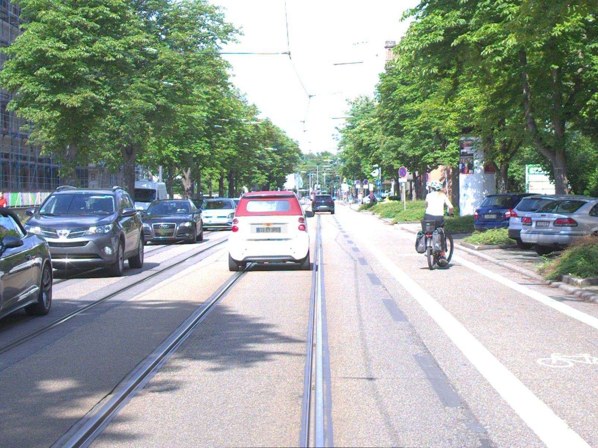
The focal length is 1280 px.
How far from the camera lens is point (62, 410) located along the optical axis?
9034 mm

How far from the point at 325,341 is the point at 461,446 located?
5507mm

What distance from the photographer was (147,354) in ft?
39.7

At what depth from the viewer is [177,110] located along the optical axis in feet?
206

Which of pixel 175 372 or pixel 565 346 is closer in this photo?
pixel 175 372

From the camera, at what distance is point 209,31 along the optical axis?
60.4m

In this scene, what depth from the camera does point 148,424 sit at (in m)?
8.48

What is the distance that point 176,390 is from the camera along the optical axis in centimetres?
1000

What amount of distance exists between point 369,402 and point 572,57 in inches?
1104

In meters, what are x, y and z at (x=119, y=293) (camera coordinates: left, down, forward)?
(2.71, 1.05, 19.37)

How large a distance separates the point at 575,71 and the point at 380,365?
1242 inches

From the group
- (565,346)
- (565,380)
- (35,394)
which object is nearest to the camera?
(35,394)

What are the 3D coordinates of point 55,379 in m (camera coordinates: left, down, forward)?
(1.98, 1.25, 10.43)

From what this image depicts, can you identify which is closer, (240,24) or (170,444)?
(170,444)

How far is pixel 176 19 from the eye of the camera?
6278cm

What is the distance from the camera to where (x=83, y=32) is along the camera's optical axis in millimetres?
47514

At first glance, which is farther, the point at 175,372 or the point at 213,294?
the point at 213,294

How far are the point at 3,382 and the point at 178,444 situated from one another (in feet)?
10.1

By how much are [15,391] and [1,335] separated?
3.45 meters

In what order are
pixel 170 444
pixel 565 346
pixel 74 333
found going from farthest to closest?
pixel 74 333 → pixel 565 346 → pixel 170 444

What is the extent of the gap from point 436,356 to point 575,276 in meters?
9.67

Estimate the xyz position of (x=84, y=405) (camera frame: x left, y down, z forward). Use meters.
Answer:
(1.54, 1.29, 9.20)

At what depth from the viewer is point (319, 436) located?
26.9 ft
